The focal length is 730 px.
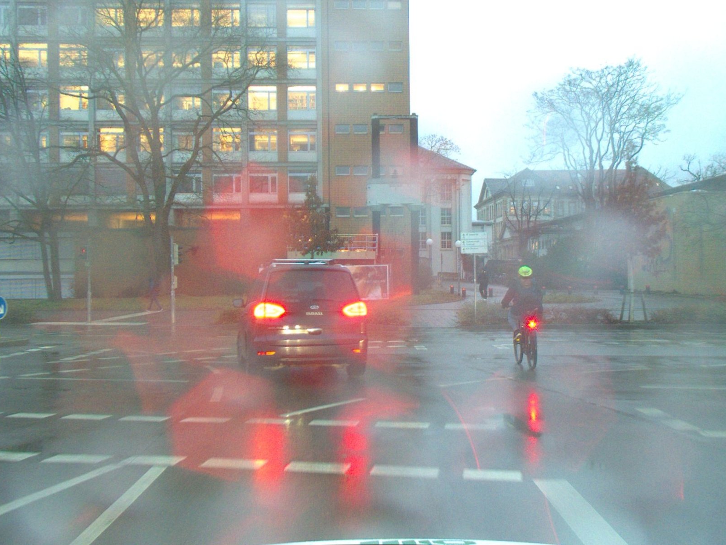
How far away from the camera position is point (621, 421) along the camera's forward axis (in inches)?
289

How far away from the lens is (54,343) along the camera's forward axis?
20.8 meters

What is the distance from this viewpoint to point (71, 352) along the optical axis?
1847 cm

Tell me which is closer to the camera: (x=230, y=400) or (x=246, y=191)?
(x=230, y=400)

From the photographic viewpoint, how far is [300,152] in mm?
67024

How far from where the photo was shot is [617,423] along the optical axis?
7.25 m

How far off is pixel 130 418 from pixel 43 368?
38.7 ft

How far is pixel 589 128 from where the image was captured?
57722 mm

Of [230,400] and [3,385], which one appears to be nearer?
[230,400]

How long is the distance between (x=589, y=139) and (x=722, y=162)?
2500 centimetres

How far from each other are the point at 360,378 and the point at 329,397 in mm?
507

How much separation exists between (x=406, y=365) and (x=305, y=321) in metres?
1.55

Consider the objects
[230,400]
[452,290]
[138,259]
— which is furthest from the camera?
[138,259]

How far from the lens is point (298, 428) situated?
1016 cm

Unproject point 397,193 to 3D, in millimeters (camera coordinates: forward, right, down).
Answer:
(45253, 2158, -4635)

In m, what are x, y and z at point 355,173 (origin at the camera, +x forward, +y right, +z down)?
(66.99, -0.71, -8.66)

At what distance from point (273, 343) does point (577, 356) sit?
5073 millimetres

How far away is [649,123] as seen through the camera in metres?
56.1

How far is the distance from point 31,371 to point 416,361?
12.1 meters

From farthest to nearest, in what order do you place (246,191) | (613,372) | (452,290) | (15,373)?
(246,191), (452,290), (15,373), (613,372)

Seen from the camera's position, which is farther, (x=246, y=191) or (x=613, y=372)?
(x=246, y=191)

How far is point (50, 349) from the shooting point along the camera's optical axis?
18.6 m

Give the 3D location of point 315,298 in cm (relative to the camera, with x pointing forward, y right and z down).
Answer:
(1040, -68, 34)
